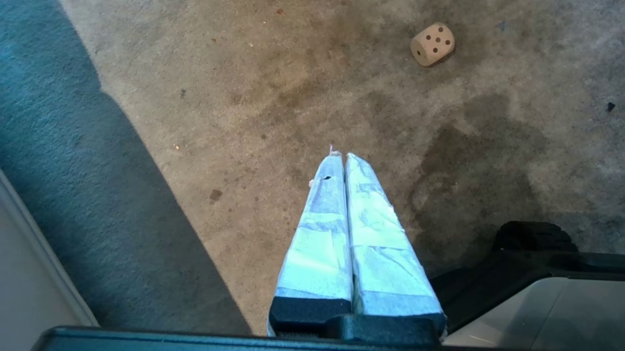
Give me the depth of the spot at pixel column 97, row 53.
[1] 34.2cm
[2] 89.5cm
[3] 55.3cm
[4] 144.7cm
[3] 55.3cm

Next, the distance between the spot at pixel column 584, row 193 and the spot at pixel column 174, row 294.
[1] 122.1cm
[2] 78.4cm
[2] 78.4cm

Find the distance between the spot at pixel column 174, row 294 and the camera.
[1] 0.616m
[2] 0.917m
[1] 0.616m

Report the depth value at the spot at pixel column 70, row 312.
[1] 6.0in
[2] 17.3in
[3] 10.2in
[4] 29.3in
[2] 17.3in

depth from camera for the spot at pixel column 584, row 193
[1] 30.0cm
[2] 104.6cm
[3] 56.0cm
[3] 56.0cm

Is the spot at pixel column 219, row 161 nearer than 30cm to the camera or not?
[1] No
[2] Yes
[1] No

